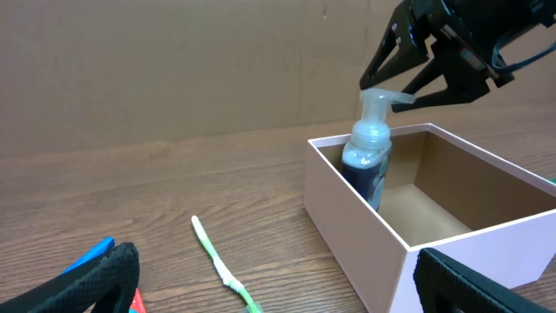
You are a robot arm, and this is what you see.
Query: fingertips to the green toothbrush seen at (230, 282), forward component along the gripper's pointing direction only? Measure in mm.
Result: 123 mm more.
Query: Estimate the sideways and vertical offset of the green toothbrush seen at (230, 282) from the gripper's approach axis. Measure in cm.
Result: It's 4.7 cm to the left and 15.9 cm down.
